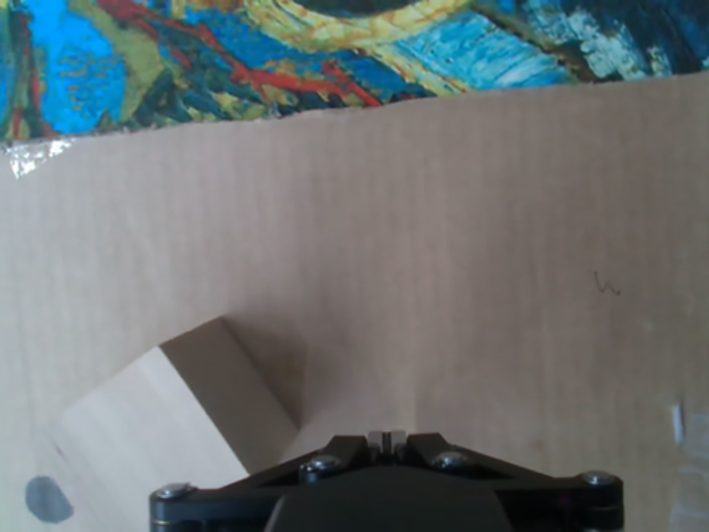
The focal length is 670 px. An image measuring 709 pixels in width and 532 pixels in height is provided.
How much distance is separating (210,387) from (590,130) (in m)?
0.174

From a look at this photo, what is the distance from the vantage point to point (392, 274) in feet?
0.897

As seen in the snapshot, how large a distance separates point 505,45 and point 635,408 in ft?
0.510

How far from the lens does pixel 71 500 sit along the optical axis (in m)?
0.302

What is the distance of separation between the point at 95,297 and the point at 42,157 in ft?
0.207

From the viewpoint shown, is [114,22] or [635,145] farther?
[114,22]

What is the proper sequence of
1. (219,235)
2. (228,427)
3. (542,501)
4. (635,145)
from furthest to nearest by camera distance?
1. (219,235)
2. (635,145)
3. (228,427)
4. (542,501)

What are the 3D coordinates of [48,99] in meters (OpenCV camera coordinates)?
(-0.129, -0.070, 0.292)

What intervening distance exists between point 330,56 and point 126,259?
0.394 ft

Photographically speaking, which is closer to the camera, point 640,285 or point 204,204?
point 640,285

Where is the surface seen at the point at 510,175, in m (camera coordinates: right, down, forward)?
(0.063, -0.037, 0.264)

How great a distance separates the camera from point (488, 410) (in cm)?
27.3

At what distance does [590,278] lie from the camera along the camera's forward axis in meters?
0.263

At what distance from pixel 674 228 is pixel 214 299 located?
189 mm

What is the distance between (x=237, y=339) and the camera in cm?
28.5

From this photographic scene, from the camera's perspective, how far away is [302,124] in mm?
275

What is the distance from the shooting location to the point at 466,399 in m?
0.273

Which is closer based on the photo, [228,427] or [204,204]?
[228,427]

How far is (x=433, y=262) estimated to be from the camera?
0.271 m

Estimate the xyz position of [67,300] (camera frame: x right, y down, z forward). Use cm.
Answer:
(-12.2, 1.5, 29.4)

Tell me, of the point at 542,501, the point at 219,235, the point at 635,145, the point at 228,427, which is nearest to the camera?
the point at 542,501

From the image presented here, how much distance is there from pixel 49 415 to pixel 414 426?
0.519 feet

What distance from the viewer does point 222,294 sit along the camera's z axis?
284mm
